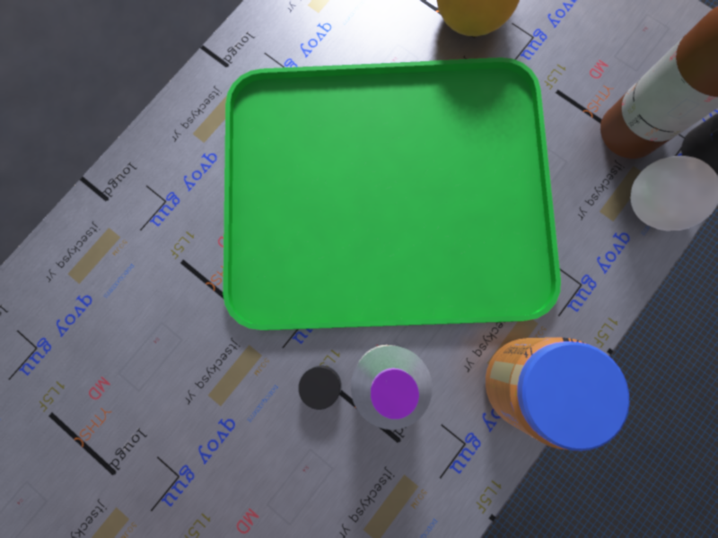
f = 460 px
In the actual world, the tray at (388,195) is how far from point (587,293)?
I get 0.211 meters.
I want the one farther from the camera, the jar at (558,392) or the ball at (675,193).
The ball, it's more distant.
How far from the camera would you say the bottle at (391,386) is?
Depth: 0.282 meters.
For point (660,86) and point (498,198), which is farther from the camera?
Point (498,198) is deeper.
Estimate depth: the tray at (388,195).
0.449 meters.
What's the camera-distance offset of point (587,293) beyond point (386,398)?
Point (587,293) is 0.151 meters farther back.
